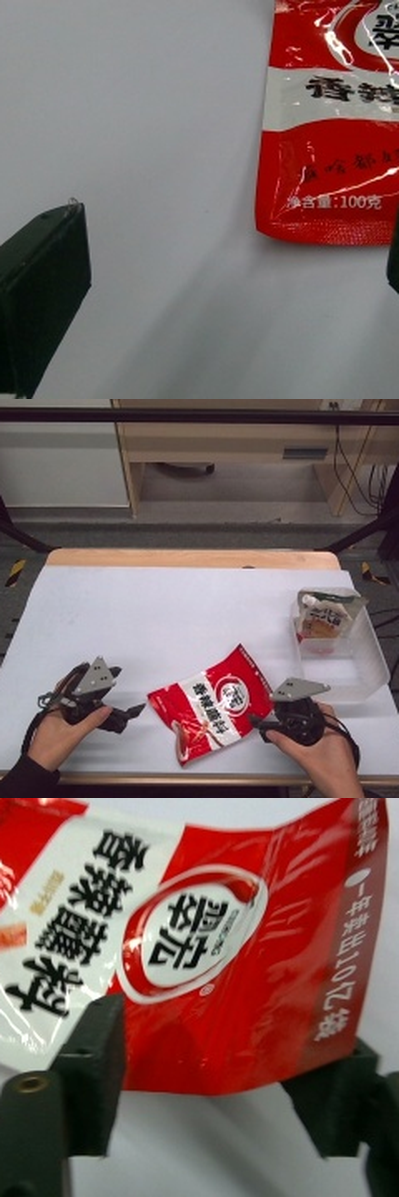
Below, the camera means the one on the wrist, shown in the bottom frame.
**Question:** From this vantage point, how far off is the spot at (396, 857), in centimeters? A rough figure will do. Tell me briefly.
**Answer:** From where the picture was taken, the spot at (396, 857) is about 20 centimeters away.

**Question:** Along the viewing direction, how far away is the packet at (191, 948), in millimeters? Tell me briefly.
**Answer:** Looking through the camera, the packet at (191, 948) is about 156 millimeters away.

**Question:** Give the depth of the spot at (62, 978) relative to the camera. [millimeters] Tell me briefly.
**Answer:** The camera is separated from the spot at (62, 978) by 145 millimeters.

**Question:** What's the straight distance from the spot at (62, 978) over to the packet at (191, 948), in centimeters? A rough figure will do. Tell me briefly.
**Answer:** From the spot at (62, 978) to the packet at (191, 948) it is 6 centimeters.

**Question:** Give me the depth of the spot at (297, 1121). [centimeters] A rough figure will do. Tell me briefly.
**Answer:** The camera is separated from the spot at (297, 1121) by 13 centimeters.

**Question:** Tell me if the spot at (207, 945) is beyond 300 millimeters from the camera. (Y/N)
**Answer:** N

